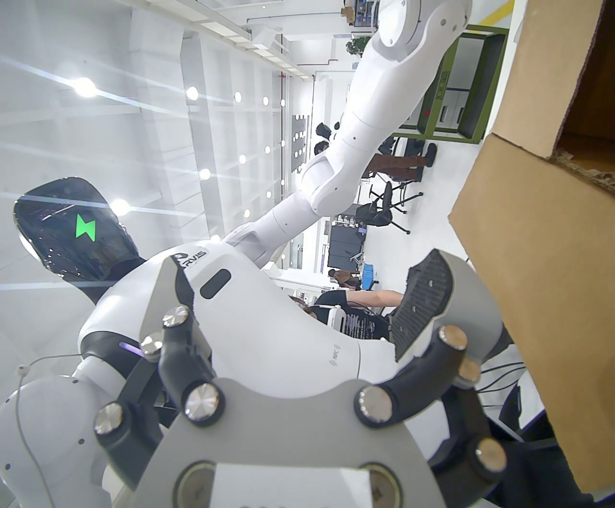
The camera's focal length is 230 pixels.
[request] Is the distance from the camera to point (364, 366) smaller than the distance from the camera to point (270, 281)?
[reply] Yes
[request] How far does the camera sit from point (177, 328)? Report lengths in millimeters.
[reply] 79 millimetres
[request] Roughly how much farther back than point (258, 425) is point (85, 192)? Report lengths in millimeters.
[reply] 368 millimetres
